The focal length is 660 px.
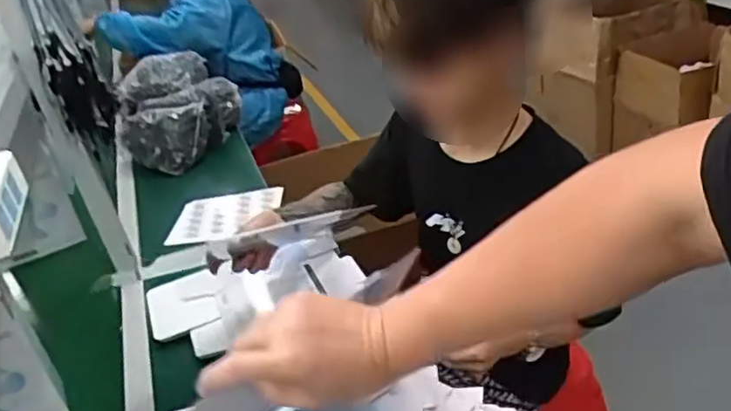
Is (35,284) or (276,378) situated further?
(35,284)

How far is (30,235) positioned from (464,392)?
3.627 ft

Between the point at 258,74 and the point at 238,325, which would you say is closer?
the point at 238,325

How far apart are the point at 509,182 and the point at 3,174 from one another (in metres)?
0.663

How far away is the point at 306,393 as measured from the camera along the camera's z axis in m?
0.501

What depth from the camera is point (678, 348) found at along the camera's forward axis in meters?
1.329

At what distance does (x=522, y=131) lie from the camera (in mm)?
983

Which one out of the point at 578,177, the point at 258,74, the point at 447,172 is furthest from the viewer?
the point at 258,74

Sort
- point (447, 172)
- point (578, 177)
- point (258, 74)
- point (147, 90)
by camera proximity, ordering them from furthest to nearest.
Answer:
point (258, 74) > point (147, 90) > point (447, 172) > point (578, 177)

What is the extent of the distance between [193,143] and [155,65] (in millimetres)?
302

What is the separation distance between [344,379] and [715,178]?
294 mm

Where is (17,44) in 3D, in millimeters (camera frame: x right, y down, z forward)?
(-554, -255, 1127)

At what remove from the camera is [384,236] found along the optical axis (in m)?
1.329

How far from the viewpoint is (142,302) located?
1.156 meters

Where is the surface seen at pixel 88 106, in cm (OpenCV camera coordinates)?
(-47.7, -17.1, 120.7)

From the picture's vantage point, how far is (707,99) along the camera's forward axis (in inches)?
86.82

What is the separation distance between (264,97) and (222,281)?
1513 millimetres

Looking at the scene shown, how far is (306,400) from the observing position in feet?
1.673

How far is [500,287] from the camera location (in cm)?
45.7

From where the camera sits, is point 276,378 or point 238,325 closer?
point 276,378

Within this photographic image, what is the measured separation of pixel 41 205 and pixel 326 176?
747 millimetres

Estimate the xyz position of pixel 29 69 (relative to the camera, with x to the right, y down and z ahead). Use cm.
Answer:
(-54.0, -21.8, 113.5)

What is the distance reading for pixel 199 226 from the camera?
4.772 feet
